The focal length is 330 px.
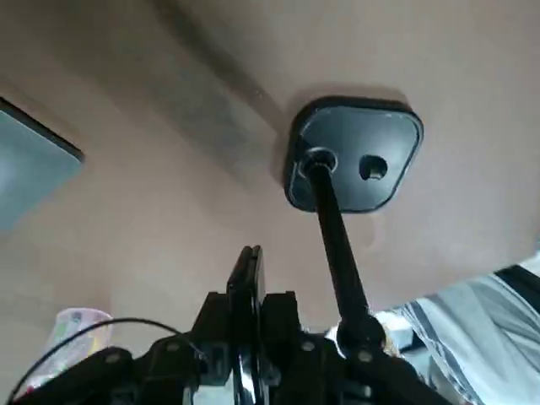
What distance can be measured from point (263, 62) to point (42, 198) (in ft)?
0.814

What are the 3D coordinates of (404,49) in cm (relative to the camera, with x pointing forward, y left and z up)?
(25.5, -10.4, 12.3)

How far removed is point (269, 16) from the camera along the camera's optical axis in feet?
0.748

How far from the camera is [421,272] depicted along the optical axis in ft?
1.711

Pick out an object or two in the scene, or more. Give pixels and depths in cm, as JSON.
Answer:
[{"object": "phone", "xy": [34, 164], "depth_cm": 28.3}, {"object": "pole", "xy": [338, 245], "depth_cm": 24.0}]

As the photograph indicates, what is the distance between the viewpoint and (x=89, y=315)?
49.3 cm

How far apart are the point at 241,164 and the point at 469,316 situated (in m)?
0.608

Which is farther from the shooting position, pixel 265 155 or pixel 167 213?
pixel 167 213

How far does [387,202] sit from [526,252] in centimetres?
33.0

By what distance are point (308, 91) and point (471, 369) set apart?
654mm

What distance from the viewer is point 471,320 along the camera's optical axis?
0.656 meters

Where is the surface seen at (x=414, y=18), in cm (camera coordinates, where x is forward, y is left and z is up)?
(23.9, -10.5, 13.9)

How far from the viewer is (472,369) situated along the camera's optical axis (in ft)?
2.068

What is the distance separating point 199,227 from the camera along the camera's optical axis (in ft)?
1.260

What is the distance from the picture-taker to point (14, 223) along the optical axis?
13.21 inches

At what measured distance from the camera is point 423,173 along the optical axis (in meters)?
0.359

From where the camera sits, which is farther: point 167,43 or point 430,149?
point 430,149

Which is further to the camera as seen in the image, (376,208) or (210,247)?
(210,247)
